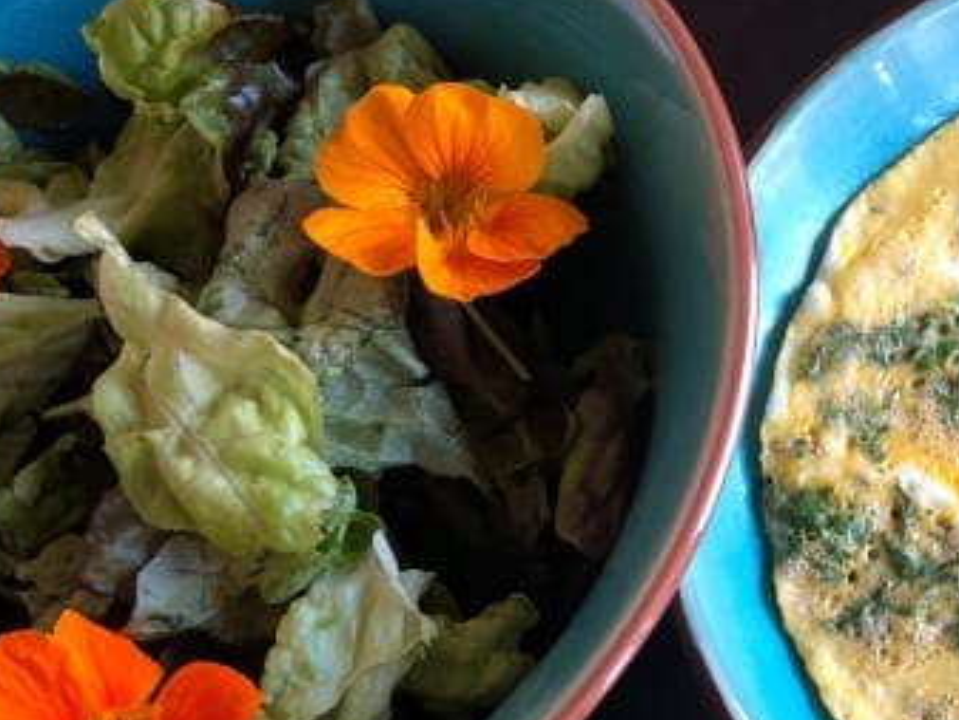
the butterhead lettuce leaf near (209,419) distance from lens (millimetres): 373
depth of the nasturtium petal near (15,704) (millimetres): 363
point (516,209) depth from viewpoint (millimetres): 397
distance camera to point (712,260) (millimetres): 394
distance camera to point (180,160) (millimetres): 413
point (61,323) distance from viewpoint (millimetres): 404
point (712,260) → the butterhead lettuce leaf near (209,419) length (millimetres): 90
